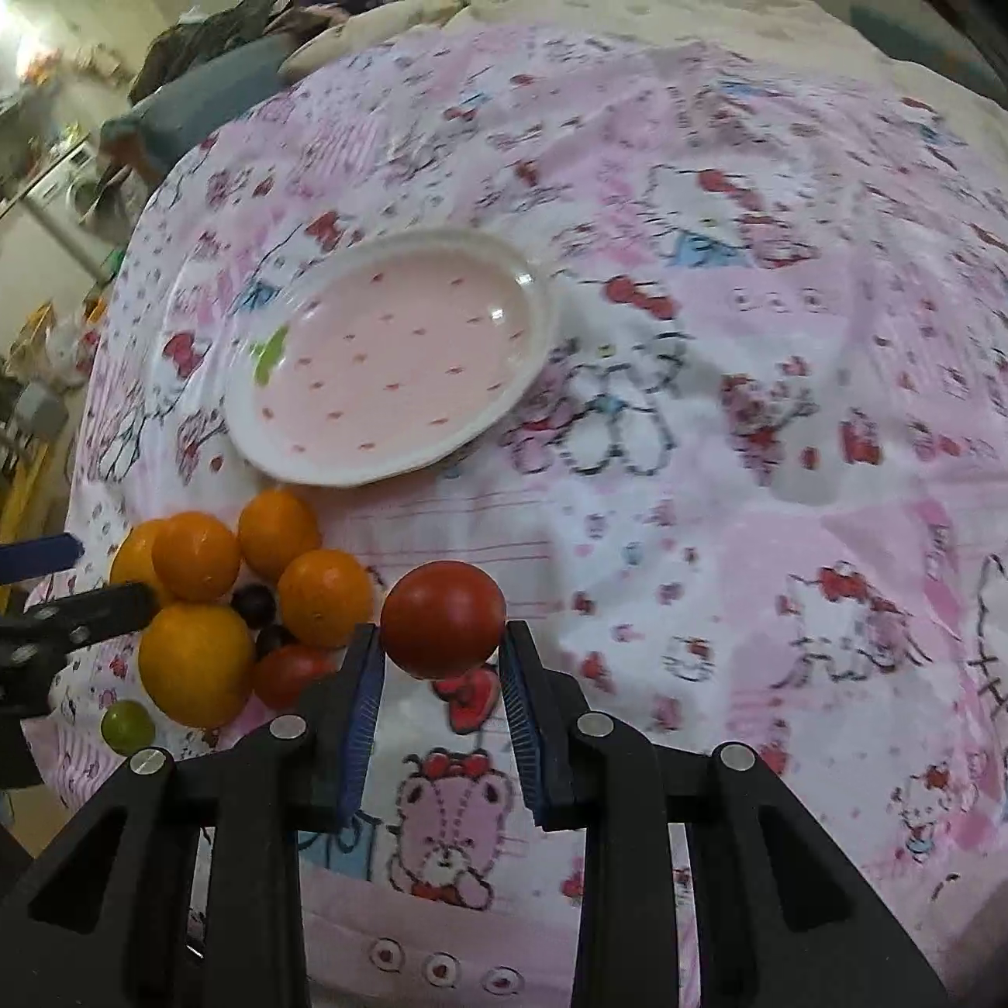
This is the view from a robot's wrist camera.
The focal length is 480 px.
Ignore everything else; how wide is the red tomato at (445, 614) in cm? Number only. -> 2.9
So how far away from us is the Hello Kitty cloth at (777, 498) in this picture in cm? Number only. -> 17.9
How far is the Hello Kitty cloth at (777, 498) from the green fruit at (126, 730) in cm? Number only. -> 34.2
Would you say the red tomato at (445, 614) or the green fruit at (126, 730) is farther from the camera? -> green fruit
